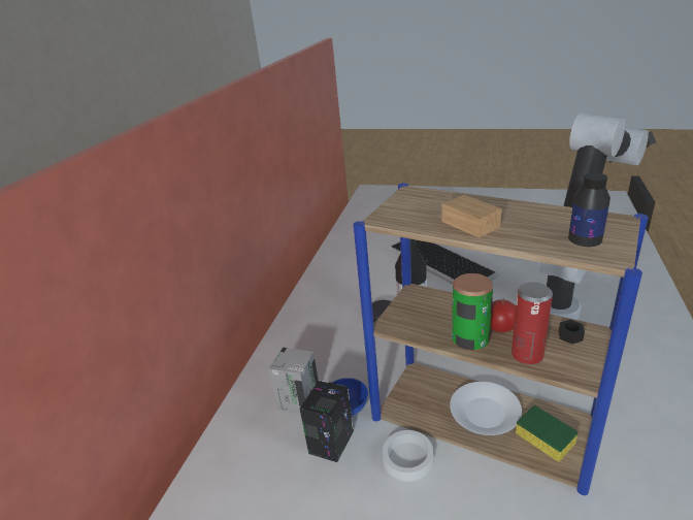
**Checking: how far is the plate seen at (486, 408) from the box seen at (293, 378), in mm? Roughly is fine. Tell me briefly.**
The distance is about 401 millimeters.

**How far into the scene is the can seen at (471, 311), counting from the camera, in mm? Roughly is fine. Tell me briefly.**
About 806 millimeters from the camera.

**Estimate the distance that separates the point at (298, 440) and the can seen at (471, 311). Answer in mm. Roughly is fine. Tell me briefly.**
Around 463 millimeters.

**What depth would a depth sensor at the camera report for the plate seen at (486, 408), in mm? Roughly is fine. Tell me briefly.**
Looks like 1016 millimeters.

